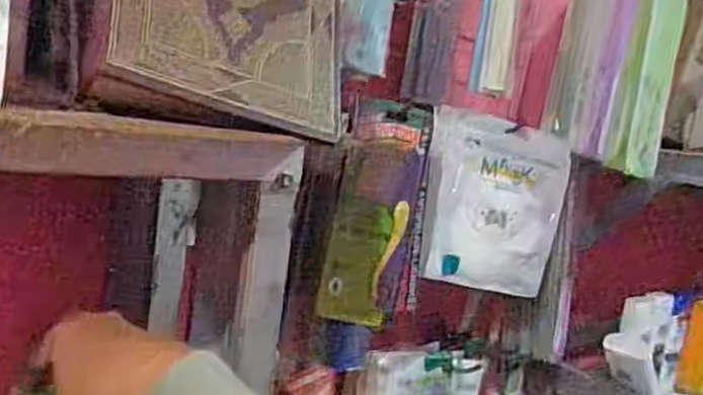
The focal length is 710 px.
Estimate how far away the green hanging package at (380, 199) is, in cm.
64.8
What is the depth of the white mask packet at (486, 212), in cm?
74.1
